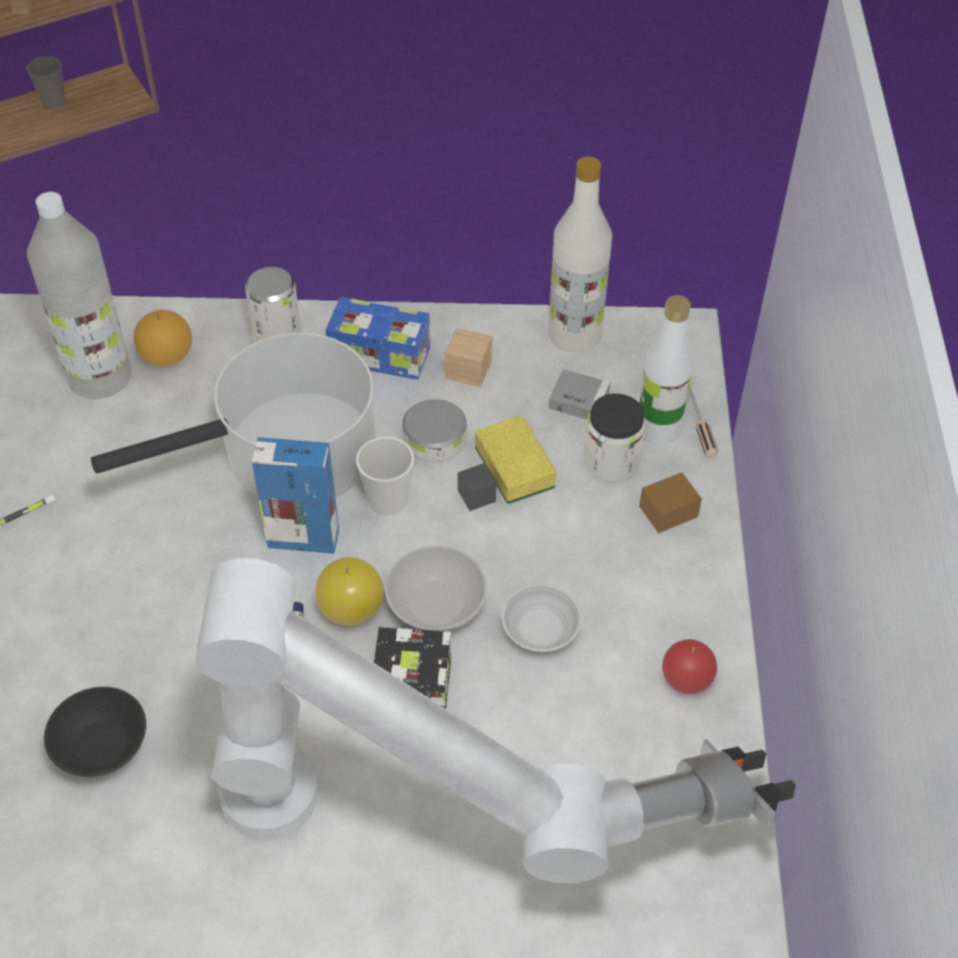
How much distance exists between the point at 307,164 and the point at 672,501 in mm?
1860

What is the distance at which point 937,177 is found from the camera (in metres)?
3.365

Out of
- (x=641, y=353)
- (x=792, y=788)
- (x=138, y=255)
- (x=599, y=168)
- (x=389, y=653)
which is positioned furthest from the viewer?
(x=138, y=255)

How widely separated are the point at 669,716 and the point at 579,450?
407 mm

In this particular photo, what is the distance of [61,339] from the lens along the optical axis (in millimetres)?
1885

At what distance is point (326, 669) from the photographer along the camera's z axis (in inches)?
51.81

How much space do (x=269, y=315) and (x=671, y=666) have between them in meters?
0.721

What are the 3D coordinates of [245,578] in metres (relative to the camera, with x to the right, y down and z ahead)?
(-0.211, 0.090, 1.309)

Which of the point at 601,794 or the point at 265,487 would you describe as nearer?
the point at 601,794

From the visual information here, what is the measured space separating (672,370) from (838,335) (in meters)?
0.253

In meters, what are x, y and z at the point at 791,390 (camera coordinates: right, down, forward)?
(0.404, -0.114, 1.868)

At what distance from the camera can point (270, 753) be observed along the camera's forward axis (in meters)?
1.452

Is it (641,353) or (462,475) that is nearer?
(462,475)

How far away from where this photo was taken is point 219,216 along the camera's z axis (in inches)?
128.54

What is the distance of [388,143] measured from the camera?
343.2cm

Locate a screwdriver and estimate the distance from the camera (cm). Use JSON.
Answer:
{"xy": [704, 431], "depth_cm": 191.5}

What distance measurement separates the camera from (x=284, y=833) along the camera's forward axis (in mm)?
1562

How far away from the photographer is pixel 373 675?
1.335m
